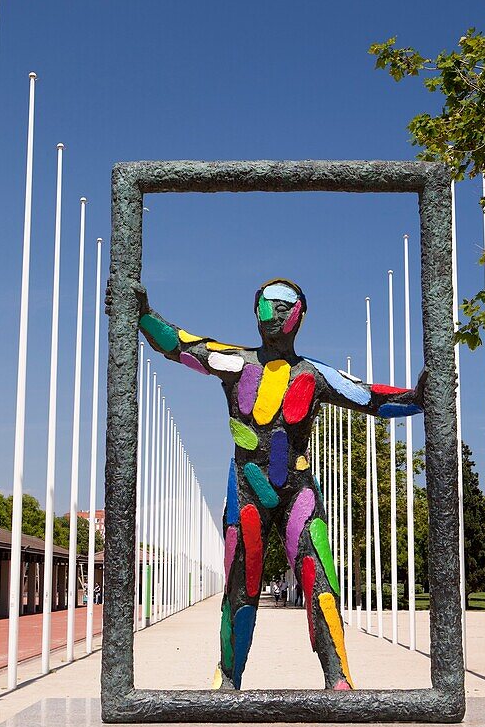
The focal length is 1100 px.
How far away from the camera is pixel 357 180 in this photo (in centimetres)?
793

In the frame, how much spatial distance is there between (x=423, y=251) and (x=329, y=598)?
2597mm

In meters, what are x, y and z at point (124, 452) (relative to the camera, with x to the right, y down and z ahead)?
(-0.81, 0.61, 7.61)

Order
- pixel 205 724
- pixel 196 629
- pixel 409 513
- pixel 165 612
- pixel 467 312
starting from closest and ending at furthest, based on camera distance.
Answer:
pixel 205 724 < pixel 467 312 < pixel 409 513 < pixel 196 629 < pixel 165 612

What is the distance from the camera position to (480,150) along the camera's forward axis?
10.2 metres

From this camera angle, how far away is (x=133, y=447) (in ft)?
25.2

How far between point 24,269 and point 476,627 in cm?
2534

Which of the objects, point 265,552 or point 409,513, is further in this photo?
point 409,513

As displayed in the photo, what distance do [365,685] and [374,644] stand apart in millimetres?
12268

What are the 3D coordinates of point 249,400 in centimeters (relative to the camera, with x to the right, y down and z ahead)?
(5, 27, 808)

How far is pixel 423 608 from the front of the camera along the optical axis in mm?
58087

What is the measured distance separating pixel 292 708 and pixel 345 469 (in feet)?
123

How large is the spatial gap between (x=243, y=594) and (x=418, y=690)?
1.44m

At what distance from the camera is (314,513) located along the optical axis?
8.10m

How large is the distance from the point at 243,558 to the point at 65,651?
2121cm

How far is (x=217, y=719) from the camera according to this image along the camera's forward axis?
288 inches

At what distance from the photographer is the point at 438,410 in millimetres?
7628

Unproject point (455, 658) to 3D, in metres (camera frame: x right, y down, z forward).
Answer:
(1.43, 1.98, 7.42)

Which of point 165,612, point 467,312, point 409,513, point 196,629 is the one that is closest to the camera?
point 467,312

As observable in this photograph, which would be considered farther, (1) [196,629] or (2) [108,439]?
(1) [196,629]

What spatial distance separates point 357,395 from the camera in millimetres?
8162

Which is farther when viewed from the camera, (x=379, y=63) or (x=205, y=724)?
(x=379, y=63)

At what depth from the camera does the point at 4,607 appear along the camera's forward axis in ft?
171
